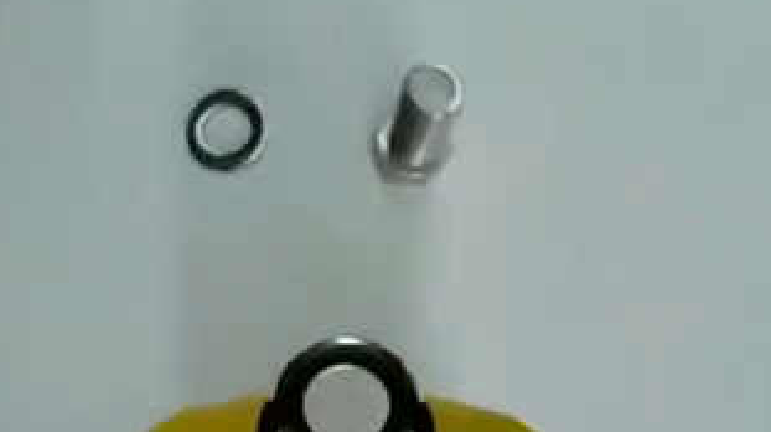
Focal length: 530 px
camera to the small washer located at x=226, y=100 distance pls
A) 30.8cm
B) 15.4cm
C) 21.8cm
C) 21.8cm
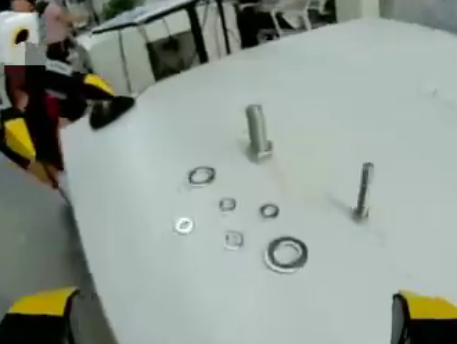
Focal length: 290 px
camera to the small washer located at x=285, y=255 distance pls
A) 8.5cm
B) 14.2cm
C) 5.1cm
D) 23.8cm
D) 23.8cm
